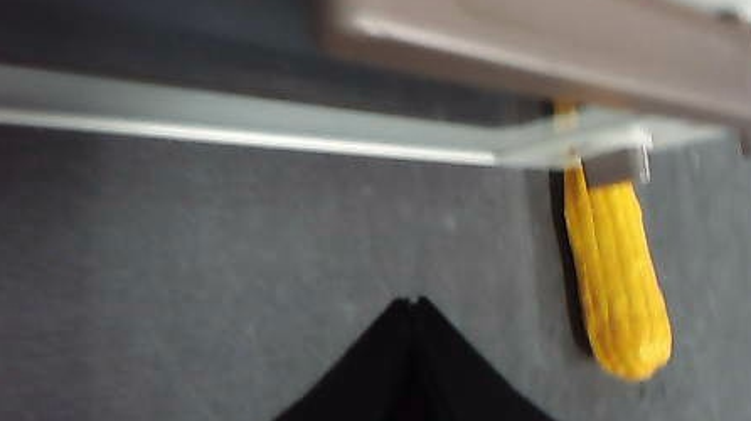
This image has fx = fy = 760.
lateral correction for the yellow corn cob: Right.
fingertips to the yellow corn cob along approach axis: 0.251 metres.
